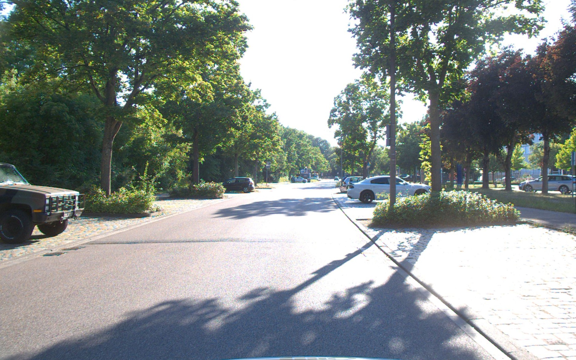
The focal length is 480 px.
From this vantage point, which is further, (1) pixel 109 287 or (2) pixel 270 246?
(2) pixel 270 246

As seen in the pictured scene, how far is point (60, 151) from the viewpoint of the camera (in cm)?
2585

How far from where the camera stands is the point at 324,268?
8.59 meters

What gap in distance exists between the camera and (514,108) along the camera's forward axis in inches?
1284

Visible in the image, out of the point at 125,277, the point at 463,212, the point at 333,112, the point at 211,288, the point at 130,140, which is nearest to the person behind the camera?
the point at 211,288

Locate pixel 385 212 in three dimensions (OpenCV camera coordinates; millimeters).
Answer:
(2973, 1080, 15482)

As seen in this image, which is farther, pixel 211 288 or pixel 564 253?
pixel 564 253

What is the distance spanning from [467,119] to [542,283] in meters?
38.5

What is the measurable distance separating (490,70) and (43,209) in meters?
36.0

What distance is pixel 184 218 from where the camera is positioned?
755 inches

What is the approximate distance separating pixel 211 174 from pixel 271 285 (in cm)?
6072

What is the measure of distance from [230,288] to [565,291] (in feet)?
14.8

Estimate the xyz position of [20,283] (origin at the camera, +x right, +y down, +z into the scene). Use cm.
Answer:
(-426, 158, 758)

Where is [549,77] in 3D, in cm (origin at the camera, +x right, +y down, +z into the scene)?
(1636, -606, 3090)

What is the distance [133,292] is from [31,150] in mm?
26543

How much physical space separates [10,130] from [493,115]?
32.6 metres

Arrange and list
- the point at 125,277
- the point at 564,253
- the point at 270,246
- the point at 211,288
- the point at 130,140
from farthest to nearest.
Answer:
1. the point at 130,140
2. the point at 270,246
3. the point at 564,253
4. the point at 125,277
5. the point at 211,288

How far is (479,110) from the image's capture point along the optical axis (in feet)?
124

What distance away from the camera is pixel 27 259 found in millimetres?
10016

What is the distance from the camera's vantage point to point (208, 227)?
15293 mm

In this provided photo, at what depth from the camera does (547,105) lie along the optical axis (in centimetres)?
2830

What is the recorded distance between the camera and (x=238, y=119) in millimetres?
34619

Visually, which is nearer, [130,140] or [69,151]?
[69,151]
